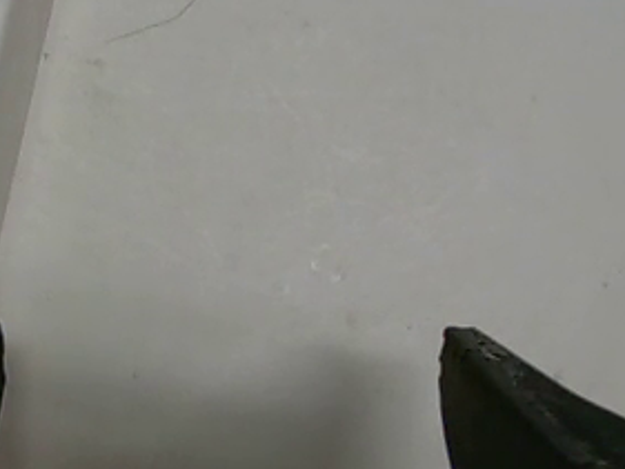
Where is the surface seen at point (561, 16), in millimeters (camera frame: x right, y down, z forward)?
(55, -49, 200)

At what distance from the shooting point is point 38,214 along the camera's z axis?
0.169 meters

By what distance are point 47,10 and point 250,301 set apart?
7.0 centimetres

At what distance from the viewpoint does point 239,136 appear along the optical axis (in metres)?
0.180

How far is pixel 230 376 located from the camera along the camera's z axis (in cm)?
17.5

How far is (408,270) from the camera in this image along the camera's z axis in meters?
0.186

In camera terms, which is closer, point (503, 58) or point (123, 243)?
point (123, 243)

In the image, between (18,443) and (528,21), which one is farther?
(528,21)

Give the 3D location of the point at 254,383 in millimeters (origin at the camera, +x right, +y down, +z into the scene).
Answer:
(-12, 30, 176)

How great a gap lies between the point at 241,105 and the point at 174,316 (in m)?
0.045

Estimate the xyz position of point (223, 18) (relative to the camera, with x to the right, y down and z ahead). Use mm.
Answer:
(-19, -45, 181)

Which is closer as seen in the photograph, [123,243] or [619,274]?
[123,243]

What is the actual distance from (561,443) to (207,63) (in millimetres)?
113

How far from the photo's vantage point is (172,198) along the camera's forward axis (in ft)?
0.575

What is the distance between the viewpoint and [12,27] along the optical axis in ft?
0.472

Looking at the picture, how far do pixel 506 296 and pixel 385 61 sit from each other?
5.7 cm

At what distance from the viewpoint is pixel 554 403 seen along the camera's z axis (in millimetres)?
107

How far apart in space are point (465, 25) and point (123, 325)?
9.8 centimetres

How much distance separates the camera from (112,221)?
6.77 inches

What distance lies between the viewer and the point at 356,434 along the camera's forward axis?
18.1 centimetres

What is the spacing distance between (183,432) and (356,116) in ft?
0.244
